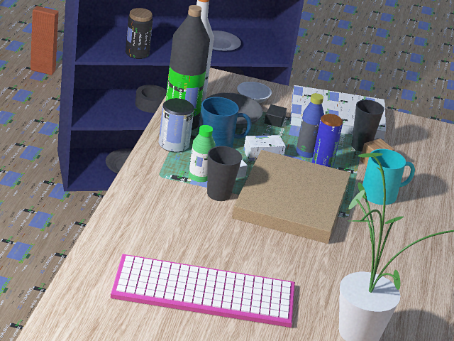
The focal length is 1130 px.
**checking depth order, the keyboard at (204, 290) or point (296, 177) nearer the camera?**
The keyboard at (204, 290), by the look of it.

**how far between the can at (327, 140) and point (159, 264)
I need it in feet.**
Around 1.9 ft.

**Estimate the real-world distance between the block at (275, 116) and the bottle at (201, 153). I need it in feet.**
Looks like 1.1 ft.

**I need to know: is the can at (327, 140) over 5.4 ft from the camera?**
Yes

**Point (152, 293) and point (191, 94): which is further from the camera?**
That's point (191, 94).

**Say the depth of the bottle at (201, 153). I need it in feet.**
Roughly 8.4 ft from the viewpoint.

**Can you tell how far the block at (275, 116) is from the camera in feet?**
Looks like 9.3 ft.

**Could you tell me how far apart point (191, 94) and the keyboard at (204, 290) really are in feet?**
I'd say 2.0 ft.

